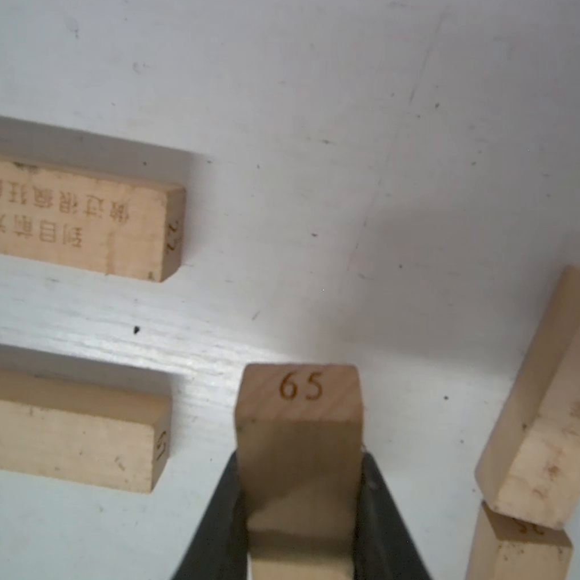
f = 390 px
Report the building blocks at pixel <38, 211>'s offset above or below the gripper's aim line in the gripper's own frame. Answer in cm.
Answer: Up: 5.3 centimetres
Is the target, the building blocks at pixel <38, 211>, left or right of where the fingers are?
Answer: Left
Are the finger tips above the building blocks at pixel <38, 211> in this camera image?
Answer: No
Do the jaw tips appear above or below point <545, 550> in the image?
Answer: Above
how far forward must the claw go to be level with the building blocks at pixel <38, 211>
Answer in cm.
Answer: Approximately 3.2 centimetres
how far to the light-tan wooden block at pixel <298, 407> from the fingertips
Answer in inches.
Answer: Approximately 1.3 inches
